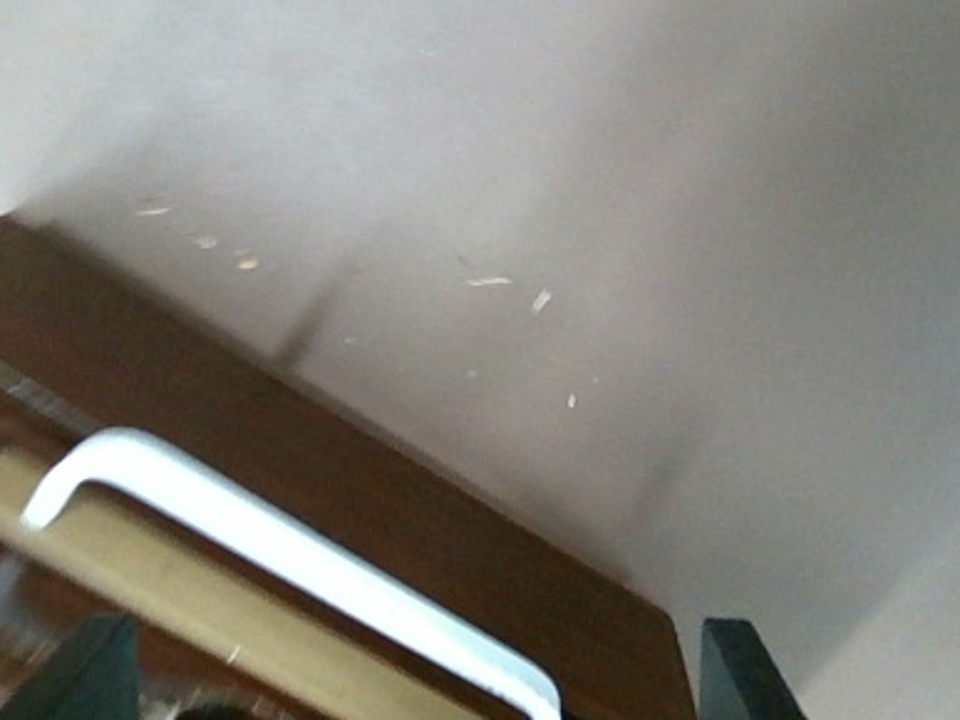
From where the fingers are now, what move reaches the white handle @ [130, 460]? Give all three directions. Roughly is fine. Say it as you would aloud.
Answer: left by eight centimetres, up by one centimetre and forward by nine centimetres
